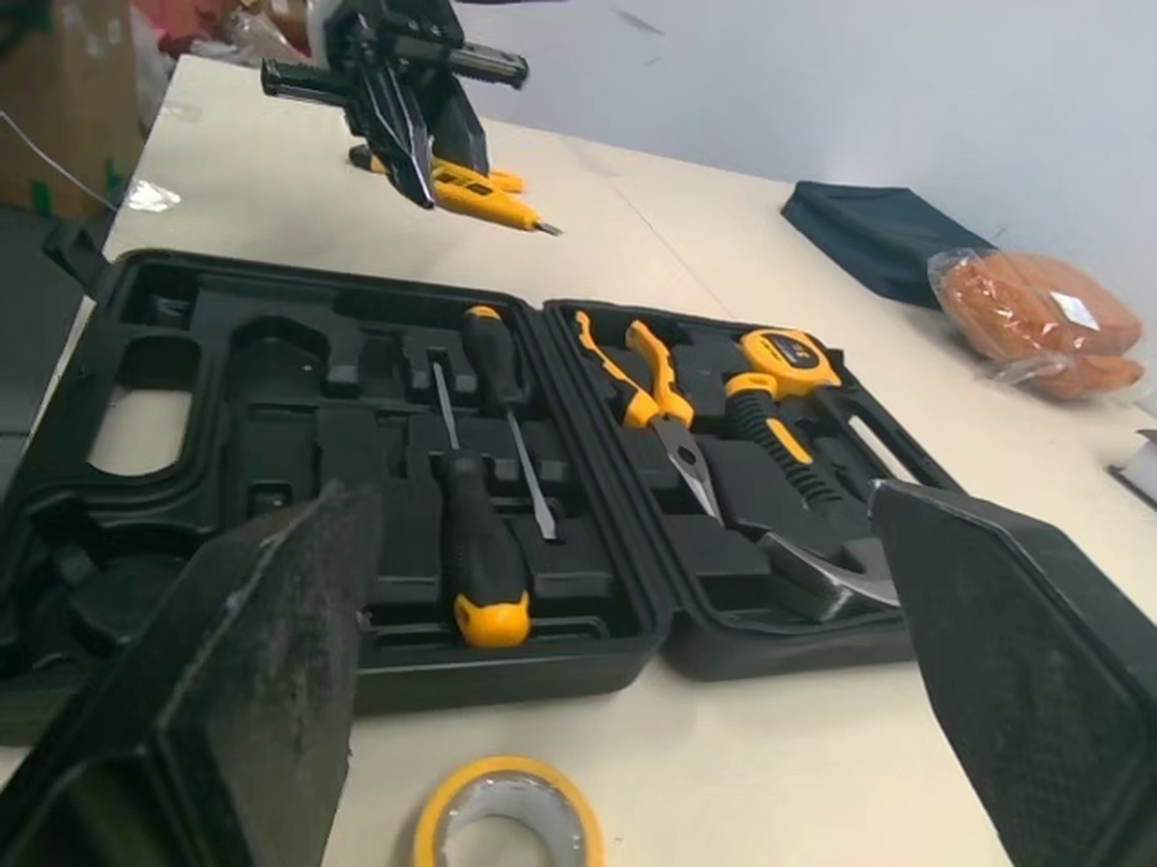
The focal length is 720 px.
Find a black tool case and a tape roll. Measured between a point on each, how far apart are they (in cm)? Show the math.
Black tool case: pixel (299, 365), depth ≈ 31.3 cm
Tape roll: pixel (525, 790), depth ≈ 19.8 cm
Gap across the image ≈ 16.8 cm
Depth gap = 31.3 - 19.8 = 11.5 cm
Distance = √(gap across the image² + depth gap²) = √(16.8² + 11.5²) = 20.4 cm
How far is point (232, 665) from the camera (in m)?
0.059
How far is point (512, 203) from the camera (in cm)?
31.0
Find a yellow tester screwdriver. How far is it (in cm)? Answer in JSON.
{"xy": [463, 190], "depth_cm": 31.5}
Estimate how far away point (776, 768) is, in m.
0.231
